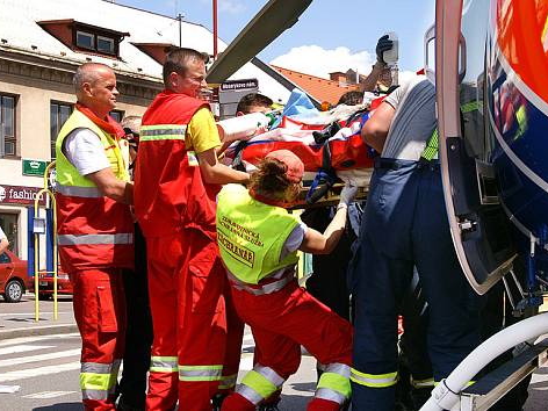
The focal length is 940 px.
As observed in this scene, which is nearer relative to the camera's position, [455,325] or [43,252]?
[455,325]

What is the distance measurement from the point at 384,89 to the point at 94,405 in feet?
8.07

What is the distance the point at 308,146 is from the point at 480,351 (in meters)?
2.30

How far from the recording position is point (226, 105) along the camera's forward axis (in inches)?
515

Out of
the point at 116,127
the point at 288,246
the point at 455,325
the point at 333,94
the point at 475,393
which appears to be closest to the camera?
the point at 475,393

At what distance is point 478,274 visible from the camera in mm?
3148

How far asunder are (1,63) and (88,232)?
30109 mm

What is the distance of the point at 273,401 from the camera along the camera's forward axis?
5.39 m

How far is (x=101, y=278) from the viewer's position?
5308 millimetres

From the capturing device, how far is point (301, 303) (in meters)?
4.81

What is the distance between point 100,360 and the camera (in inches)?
206

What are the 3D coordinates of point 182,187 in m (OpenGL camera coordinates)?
(-0.49, 0.10, -5.03)

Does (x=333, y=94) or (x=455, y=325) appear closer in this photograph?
(x=455, y=325)

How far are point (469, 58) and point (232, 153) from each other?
2769mm

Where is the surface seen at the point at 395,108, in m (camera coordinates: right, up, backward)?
(0.54, 0.43, -4.13)

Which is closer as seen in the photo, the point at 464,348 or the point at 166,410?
the point at 464,348

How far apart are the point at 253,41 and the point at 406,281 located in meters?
1.33

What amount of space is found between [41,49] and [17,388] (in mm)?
29940

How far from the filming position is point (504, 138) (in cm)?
300

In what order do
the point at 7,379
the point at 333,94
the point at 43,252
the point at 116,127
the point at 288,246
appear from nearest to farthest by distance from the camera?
1. the point at 288,246
2. the point at 116,127
3. the point at 7,379
4. the point at 43,252
5. the point at 333,94

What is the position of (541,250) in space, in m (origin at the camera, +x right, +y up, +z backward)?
(0.88, -0.15, -3.07)

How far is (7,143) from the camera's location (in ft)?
112

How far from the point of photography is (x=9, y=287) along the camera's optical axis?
82.1ft
